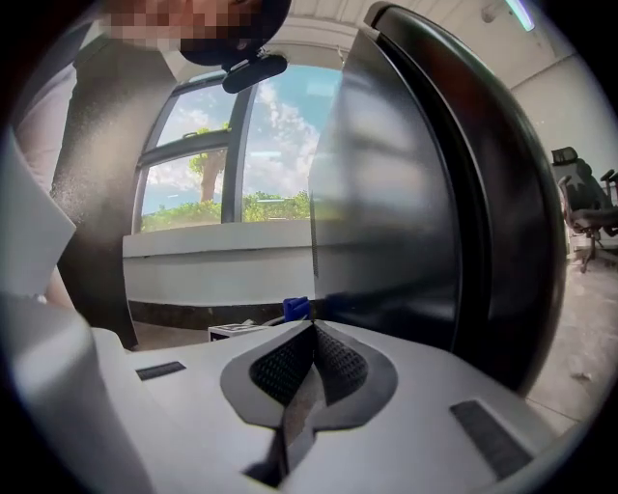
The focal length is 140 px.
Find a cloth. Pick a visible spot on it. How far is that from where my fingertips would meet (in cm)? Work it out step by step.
Where the fingertips would meet: pixel (305, 317), depth ~ 10.7 cm
Cloth: pixel (295, 307), depth ~ 29.6 cm
Forward = object depth - fingertip depth = 29.6 - 10.7 = 18.9 cm
Right of the fingertips ~ -3.3 cm
Down from the fingertips ~ 7.1 cm
Total distance = sqrt(forward**2 + right**2 + down**2) = sqrt(18.9**2 + (-3.3)**2 + 7.1**2) = 20.5 cm
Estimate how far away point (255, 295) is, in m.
0.485
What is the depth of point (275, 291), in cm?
50.0
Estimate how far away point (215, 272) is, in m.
0.459
